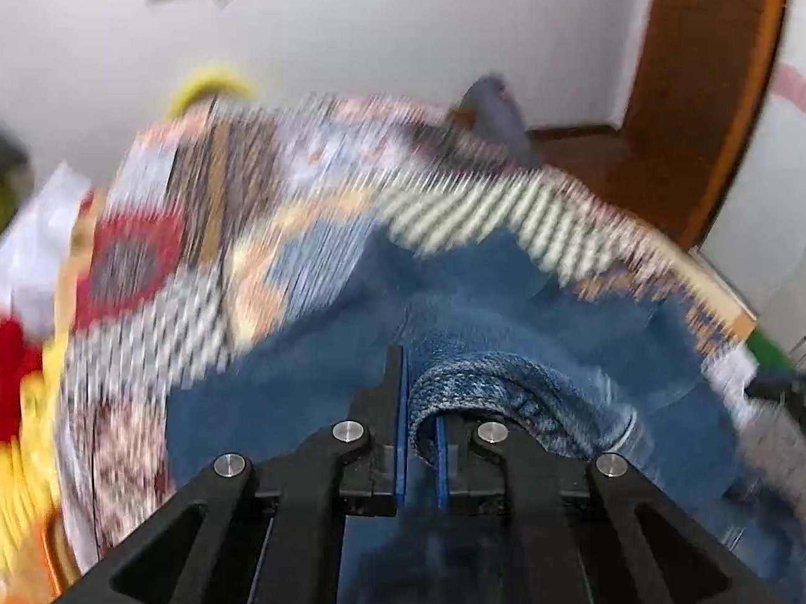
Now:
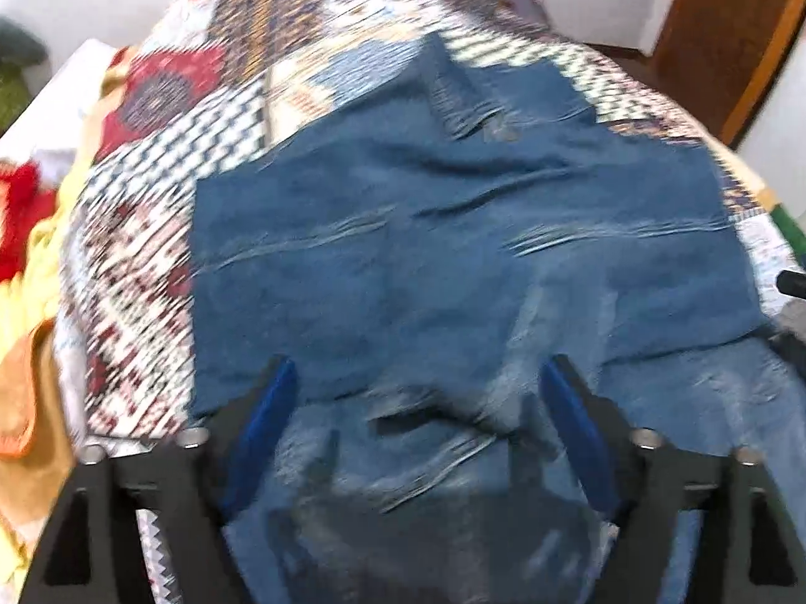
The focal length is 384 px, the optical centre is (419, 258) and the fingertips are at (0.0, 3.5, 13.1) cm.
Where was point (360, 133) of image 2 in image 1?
[311, 358]
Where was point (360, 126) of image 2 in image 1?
[311, 348]
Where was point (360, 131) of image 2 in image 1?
[311, 355]
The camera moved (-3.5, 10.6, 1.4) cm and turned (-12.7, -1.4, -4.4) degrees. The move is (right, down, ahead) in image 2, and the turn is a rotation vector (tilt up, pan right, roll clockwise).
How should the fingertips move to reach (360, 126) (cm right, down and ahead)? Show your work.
Same point in image 1: (311, 348)
Lens distortion: too large to triangulate
Depth ≈ 29.6 cm
Right of the camera ≈ -4.8 cm
Down from the camera ≈ -10.7 cm
Offset = (right, down, depth) - fingertips = (-4.8, -10.7, 29.6) - (0.0, 3.5, 13.1) = (-4.8, -14.2, 16.5) cm
Between the fingers? no
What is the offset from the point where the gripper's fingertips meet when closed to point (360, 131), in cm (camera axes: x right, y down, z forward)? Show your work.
Same point in image 1: (311, 355)
Lens distortion: too large to triangulate
Depth ≈ 29.3 cm
Right of the camera ≈ -4.7 cm
Down from the camera ≈ -10.2 cm
Offset = (right, down, depth) - fingertips = (-4.7, -10.2, 29.3) - (0.0, 3.5, 13.1) = (-4.7, -13.7, 16.2) cm
Between the fingers? no
